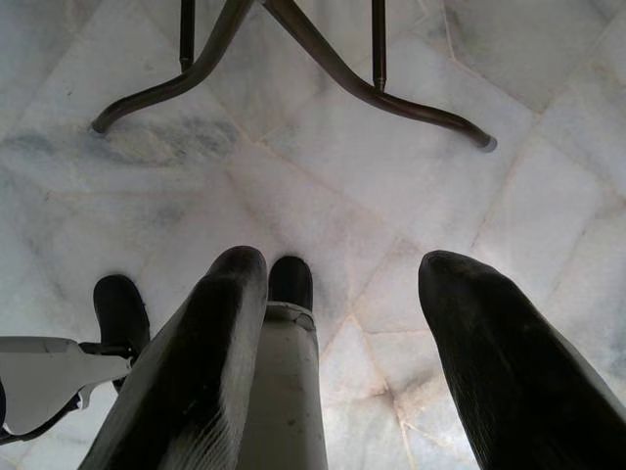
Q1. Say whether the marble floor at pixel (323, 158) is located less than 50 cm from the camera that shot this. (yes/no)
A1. no

